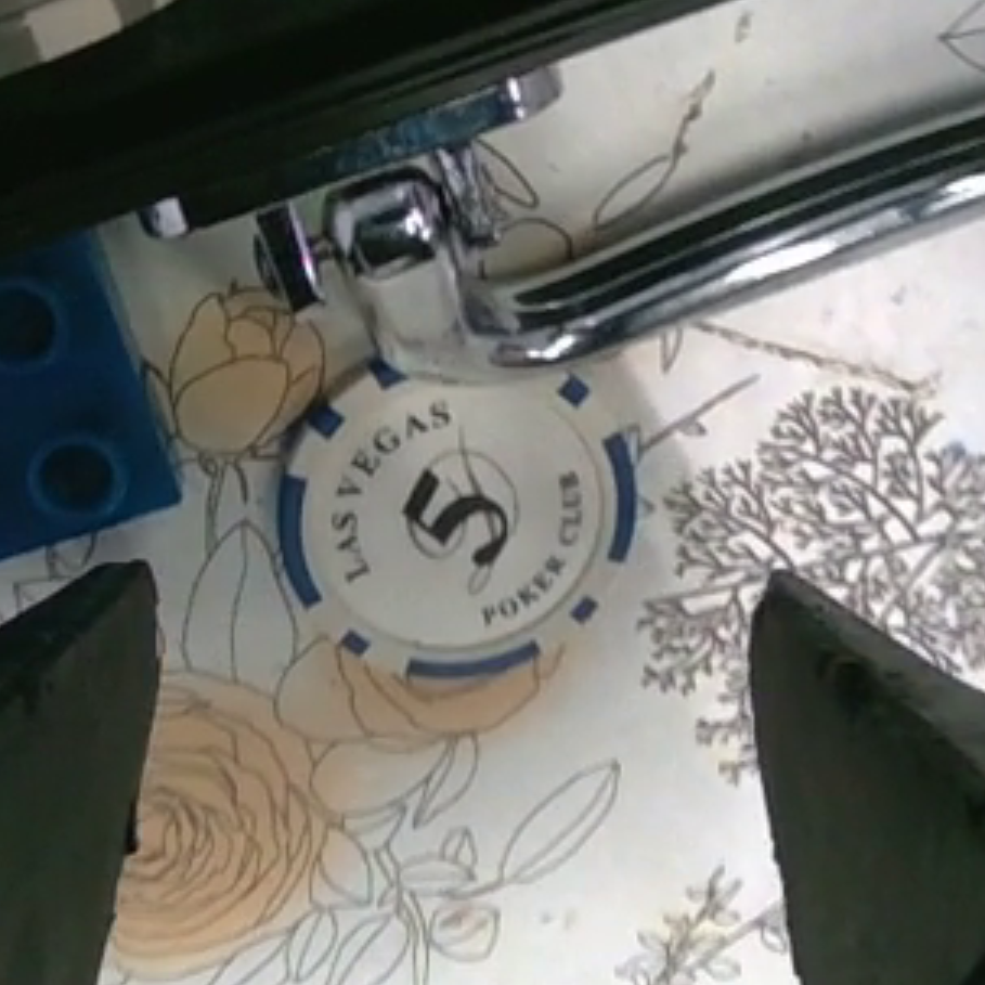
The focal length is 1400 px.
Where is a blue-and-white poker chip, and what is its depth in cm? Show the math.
Location: (459, 485)
Opposite edges: (282, 515), (636, 533)
Size in pixels = √((636 - 282)² + (533 - 515)²) = 354 px
True size ≈ 4.0 cm
Distance from the camera = focal length × true size / size in pixels = 1400 × 4.0 / 354 = 15.8 cm
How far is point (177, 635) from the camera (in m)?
0.16
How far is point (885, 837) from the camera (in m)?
0.10
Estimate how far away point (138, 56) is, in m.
0.10
